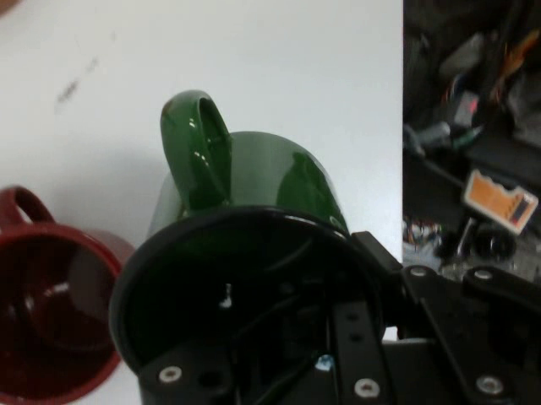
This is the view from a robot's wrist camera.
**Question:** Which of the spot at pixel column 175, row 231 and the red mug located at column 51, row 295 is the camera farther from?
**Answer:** The red mug located at column 51, row 295

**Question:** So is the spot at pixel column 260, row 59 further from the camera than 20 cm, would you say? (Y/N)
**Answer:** Y

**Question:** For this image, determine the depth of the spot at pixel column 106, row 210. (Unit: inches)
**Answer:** 13.4 in

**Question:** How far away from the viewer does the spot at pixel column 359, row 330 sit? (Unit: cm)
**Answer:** 11.5 cm

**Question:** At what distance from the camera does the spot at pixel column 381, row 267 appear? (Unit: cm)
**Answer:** 15.8 cm

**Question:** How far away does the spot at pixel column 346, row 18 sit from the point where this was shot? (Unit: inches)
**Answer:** 14.4 in

